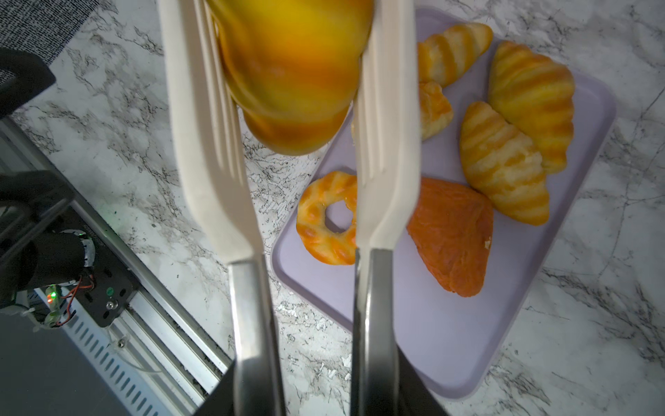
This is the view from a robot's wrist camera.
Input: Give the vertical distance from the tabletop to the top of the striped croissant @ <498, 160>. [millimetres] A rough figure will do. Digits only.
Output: 51
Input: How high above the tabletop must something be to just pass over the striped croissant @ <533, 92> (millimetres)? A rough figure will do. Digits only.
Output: 52
